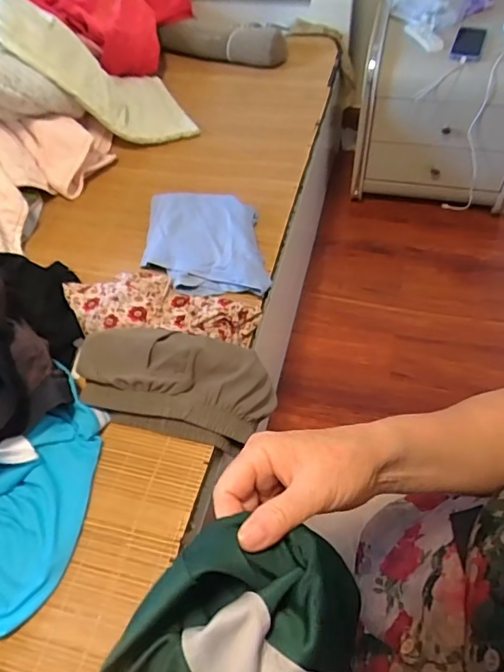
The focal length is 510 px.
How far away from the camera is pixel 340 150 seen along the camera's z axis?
1.977m

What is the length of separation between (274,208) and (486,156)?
82.8 centimetres

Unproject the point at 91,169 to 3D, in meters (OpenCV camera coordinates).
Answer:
(-0.369, -0.383, 1.169)

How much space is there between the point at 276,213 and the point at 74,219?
0.438 m

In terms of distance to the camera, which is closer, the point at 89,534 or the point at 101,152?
the point at 89,534

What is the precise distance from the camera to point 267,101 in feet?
4.582

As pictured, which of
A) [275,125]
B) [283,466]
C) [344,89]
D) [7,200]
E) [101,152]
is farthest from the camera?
[344,89]

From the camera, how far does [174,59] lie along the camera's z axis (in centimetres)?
144.6

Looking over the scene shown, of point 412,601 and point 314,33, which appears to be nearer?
point 412,601

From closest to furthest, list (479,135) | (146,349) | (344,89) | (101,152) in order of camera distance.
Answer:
(146,349), (101,152), (479,135), (344,89)

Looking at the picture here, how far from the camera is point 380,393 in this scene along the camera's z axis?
4.239ft

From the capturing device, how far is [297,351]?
137.9 centimetres

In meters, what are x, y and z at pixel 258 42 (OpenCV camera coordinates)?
(0.020, -0.871, 1.500)

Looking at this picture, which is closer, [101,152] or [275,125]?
[101,152]

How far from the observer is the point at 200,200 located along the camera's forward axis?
106.9cm

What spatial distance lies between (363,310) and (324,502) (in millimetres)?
1183

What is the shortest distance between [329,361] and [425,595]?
95.6 centimetres

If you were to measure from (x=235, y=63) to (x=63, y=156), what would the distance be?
62.9cm

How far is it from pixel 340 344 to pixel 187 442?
0.729 meters

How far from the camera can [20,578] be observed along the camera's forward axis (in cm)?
65.9

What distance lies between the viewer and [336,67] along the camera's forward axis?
5.015ft

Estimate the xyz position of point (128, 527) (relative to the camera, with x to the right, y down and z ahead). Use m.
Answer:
(-0.169, 0.262, 0.693)

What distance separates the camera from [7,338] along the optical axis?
2.375 ft
